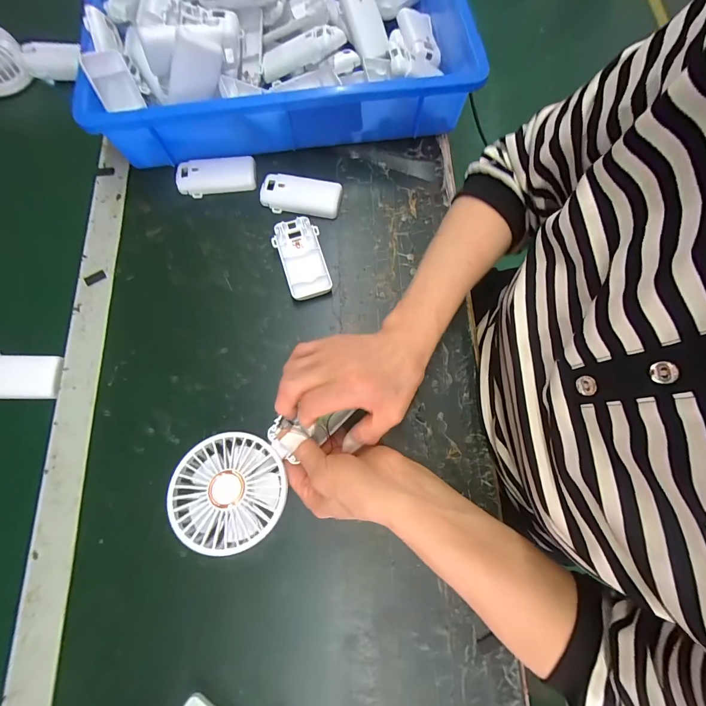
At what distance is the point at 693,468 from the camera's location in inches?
6.32

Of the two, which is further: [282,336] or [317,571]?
[282,336]

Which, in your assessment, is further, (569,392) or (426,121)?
(426,121)

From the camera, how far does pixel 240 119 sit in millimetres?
364

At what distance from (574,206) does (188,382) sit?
36.6cm

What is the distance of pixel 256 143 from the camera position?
1.312 feet

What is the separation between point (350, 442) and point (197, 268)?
0.878ft

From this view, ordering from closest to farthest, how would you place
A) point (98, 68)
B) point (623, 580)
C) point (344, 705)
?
point (623, 580), point (344, 705), point (98, 68)

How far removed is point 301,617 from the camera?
0.297m

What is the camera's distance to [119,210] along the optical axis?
0.413 metres

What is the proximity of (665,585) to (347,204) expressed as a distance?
0.415 m

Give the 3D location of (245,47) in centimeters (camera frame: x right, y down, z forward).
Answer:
(-13.5, -38.2, 42.7)

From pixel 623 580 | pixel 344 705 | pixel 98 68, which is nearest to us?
pixel 623 580

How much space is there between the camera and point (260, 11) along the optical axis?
420 millimetres

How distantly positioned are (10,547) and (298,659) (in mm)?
508

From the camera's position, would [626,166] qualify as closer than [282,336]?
Yes

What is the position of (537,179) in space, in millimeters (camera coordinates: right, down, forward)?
(147, -138, 271)

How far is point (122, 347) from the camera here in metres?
0.362

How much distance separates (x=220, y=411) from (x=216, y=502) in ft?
0.354

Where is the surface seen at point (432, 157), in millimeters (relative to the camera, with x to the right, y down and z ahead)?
(99, -242, 423)

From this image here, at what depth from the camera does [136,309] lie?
0.375 meters

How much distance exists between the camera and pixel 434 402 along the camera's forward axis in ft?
1.133

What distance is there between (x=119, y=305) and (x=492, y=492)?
1.431ft
